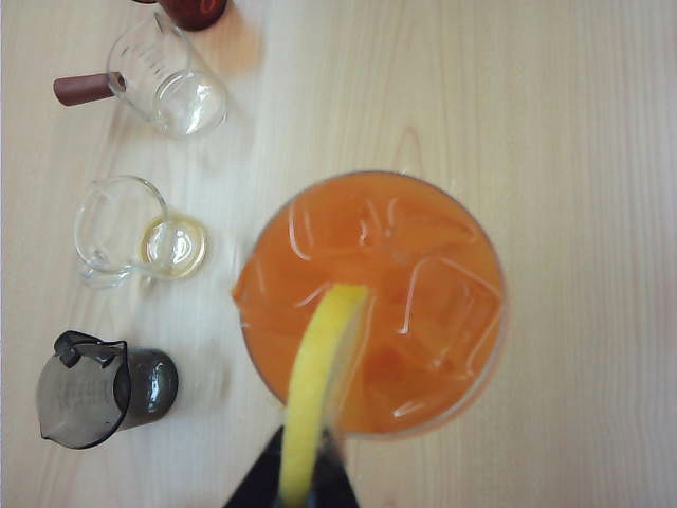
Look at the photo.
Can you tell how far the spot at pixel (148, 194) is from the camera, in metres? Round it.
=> 0.36 m.
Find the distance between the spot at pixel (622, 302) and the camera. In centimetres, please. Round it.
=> 29 cm.
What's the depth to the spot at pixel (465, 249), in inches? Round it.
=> 4 in.
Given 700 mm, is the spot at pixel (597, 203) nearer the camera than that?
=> Yes.
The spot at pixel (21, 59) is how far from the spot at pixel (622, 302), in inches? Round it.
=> 19 in.
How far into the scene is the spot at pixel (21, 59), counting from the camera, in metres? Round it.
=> 0.40 m.
